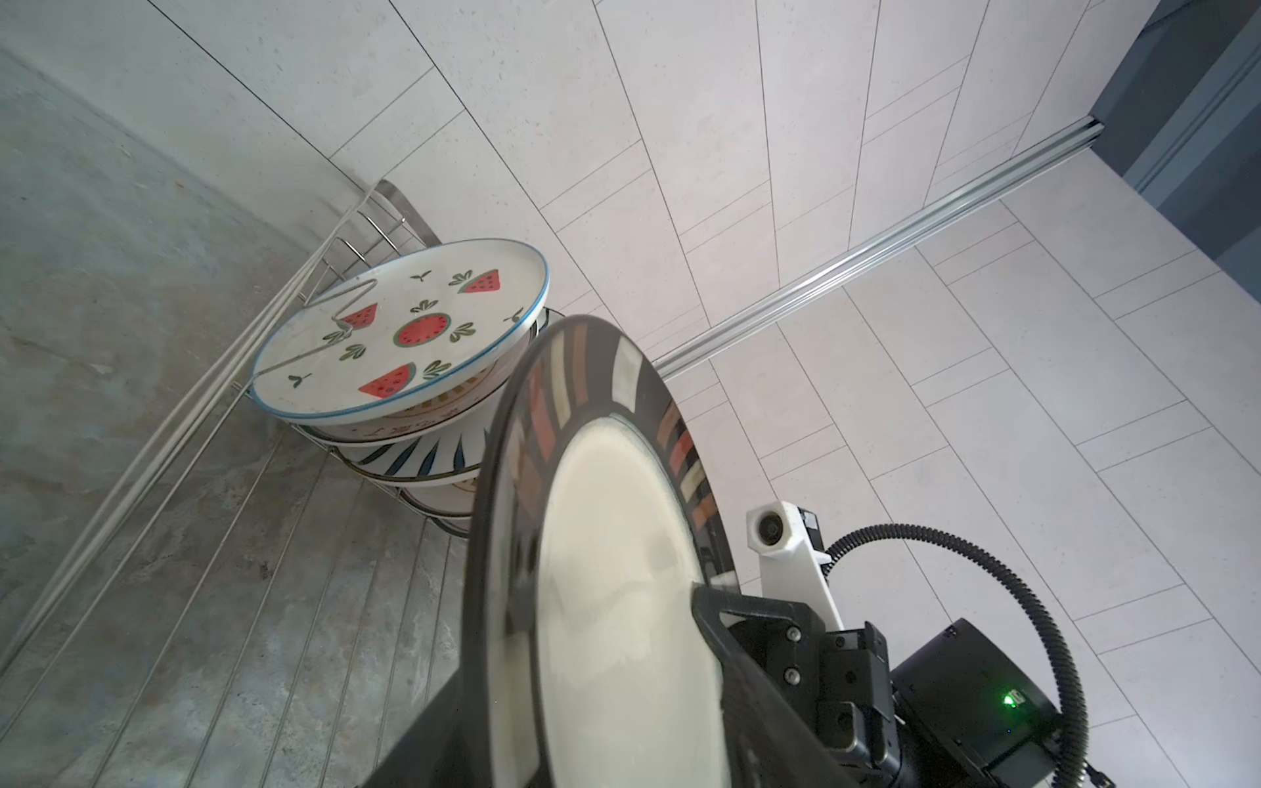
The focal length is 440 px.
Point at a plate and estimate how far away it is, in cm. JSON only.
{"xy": [422, 321], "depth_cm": 31.7}
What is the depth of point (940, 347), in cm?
69.8
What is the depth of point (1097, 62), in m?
0.583
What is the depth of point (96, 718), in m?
0.178
